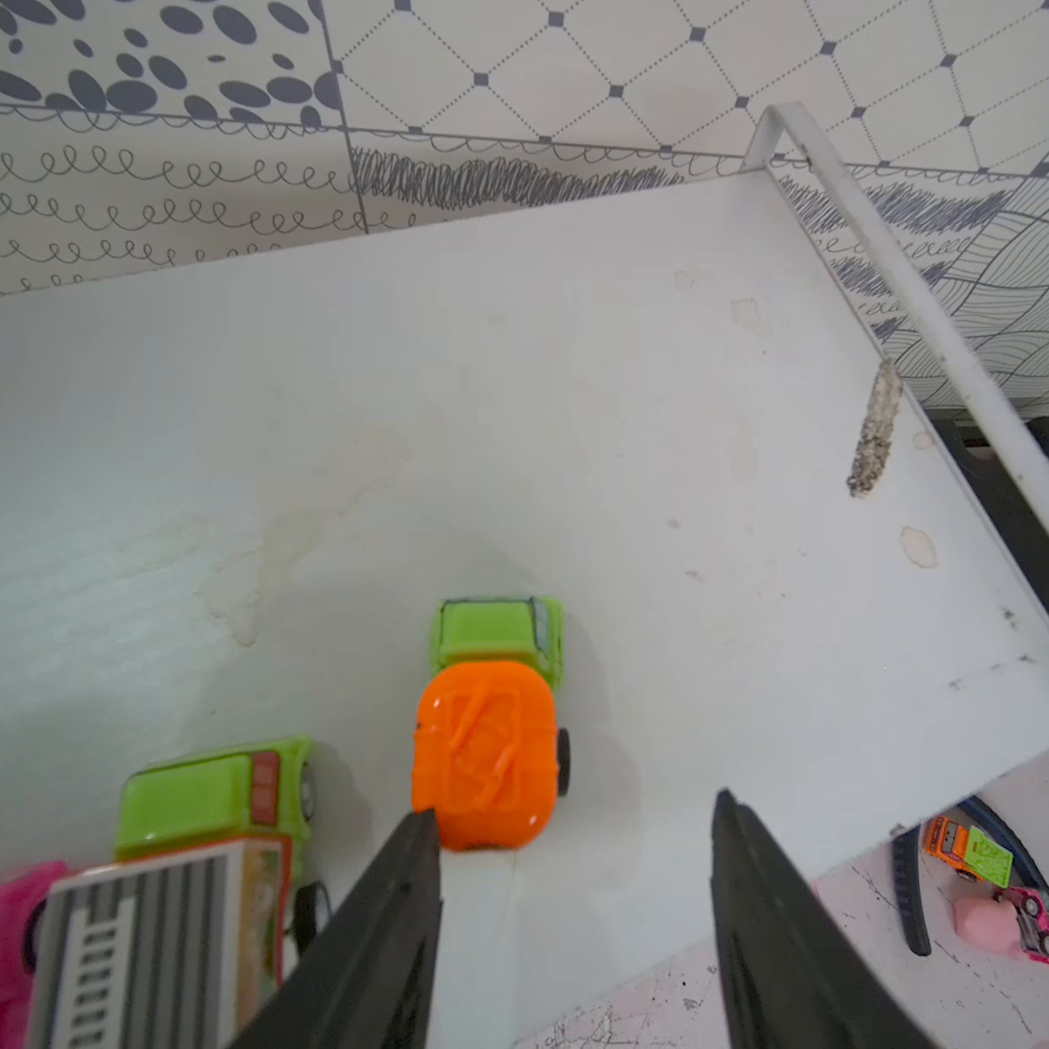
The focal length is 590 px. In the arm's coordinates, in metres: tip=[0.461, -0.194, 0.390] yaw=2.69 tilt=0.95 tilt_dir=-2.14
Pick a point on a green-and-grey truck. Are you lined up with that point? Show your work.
Green-and-grey truck: pixel (215, 798)
Spot straight below the gripper: (553, 840)
Error right in the picture: about -0.060 m
Error up in the picture: about 0.007 m
Picture right, in the arm's axes = (cos(yaw), sin(yaw)) = (cos(2.69), sin(2.69)) = (-0.900, 0.436)
Picture up, in the arm's axes = (-sin(yaw), cos(yaw)) = (-0.436, -0.900)
Move = error right * picture right + error up * picture up = -0.060 * (-0.900, 0.436) + 0.007 * (-0.436, -0.900) = (0.051, -0.032) m
New position = tip + move = (0.461, -0.194) + (0.051, -0.032) = (0.512, -0.226) m
Distance to move = sqrt(0.051^2 + (-0.032)^2) = 0.060 m
Lined up (within 0.02 m)? 0.060 >= 0.02, so no
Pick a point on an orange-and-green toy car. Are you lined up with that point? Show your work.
Orange-and-green toy car: pixel (491, 726)
Spot straight below the gripper: (553, 840)
Error right in the picture: about -0.016 m
Error up in the picture: about 0.017 m
Picture right, in the arm's axes = (cos(yaw), sin(yaw)) = (cos(2.69), sin(2.69)) = (-0.900, 0.436)
Picture up, in the arm's axes = (-sin(yaw), cos(yaw)) = (-0.436, -0.900)
Move = error right * picture right + error up * picture up = -0.016 * (-0.900, 0.436) + 0.017 * (-0.436, -0.900) = (0.007, -0.022) m
New position = tip + move = (0.461, -0.194) + (0.007, -0.022) = (0.468, -0.216) m
Distance to move = sqrt(0.007^2 + (-0.022)^2) = 0.023 m
Lined up (within 0.02 m)? 0.023 >= 0.02, so no
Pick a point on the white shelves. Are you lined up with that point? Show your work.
White shelves: pixel (567, 409)
Spot straight below the gripper: (553, 840)
Error right in the picture: about 0.001 m
Error up in the picture: about 0.103 m
Picture right, in the arm's axes = (cos(yaw), sin(yaw)) = (cos(2.69), sin(2.69)) = (-0.900, 0.436)
Picture up, in the arm's axes = (-sin(yaw), cos(yaw)) = (-0.436, -0.900)
Move = error right * picture right + error up * picture up = 0.001 * (-0.900, 0.436) + 0.103 * (-0.436, -0.900) = (-0.046, -0.092) m
New position = tip + move = (0.461, -0.194) + (-0.046, -0.092) = (0.415, -0.286) m
Distance to move = sqrt((-0.046)^2 + (-0.092)^2) = 0.103 m
Lined up (within 0.02 m)? 0.103 >= 0.02, so no
